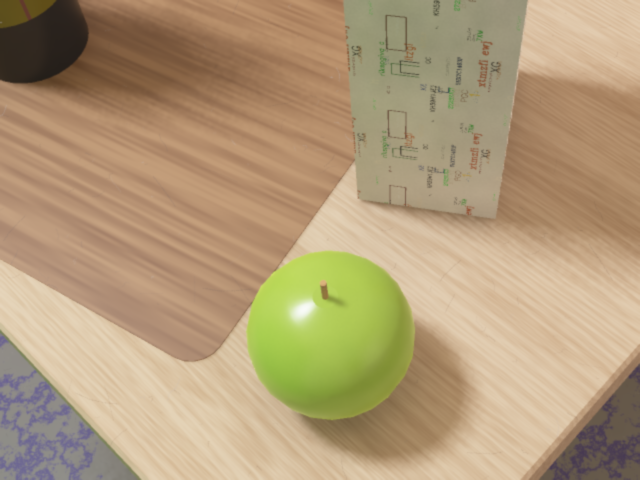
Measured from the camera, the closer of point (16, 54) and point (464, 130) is point (464, 130).
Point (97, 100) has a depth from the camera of 48.2 cm.
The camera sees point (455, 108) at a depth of 36.8 cm.
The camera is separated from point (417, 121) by 38.0 cm.
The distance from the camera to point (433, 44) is 34.1 cm.
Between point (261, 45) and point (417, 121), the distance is 14.5 cm.
